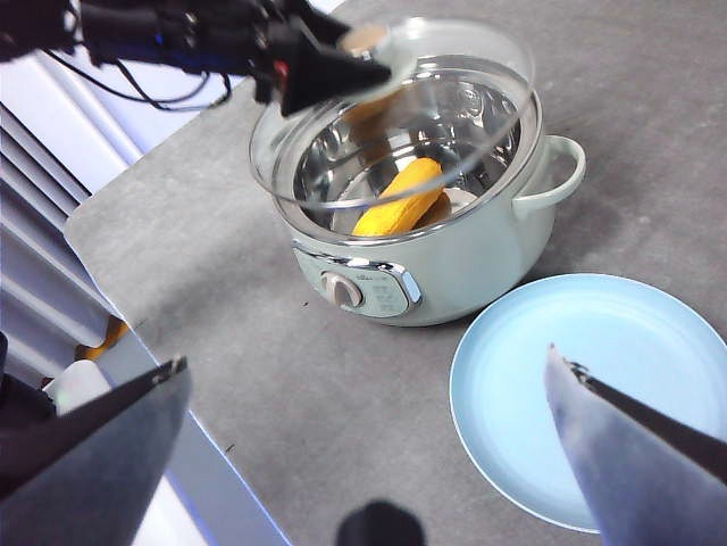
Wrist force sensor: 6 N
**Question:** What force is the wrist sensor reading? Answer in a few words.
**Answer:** 6 N

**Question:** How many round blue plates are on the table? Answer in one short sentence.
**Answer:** There is one round blue plate on the table.

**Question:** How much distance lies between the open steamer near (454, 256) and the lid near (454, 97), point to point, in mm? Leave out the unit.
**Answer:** 178

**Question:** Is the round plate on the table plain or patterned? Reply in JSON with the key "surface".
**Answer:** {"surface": "plain"}

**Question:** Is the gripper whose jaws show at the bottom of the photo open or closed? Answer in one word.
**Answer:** Open

